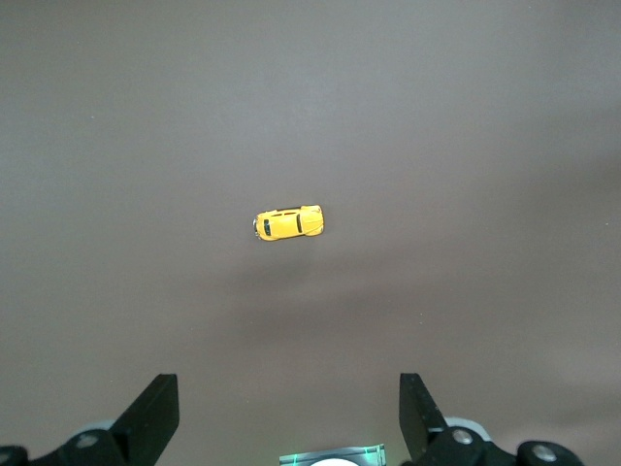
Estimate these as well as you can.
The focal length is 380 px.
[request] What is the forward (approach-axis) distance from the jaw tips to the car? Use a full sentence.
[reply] Along where the gripper points, the separation between its tips and the car is 42.5 cm.
